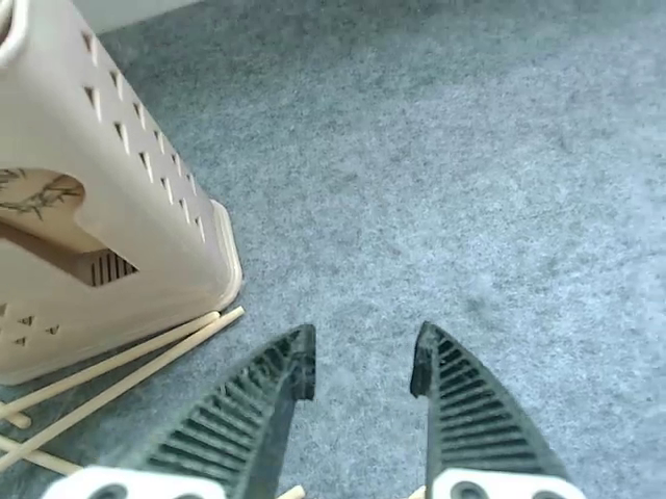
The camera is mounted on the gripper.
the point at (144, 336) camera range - 24.4 cm
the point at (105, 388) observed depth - 23.8 cm
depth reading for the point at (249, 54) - 33.5 cm
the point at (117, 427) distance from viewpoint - 22.8 cm
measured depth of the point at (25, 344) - 22.1 cm
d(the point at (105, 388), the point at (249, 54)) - 23.7 cm
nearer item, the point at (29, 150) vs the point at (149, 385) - the point at (29, 150)
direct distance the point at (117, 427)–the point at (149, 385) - 2.4 cm
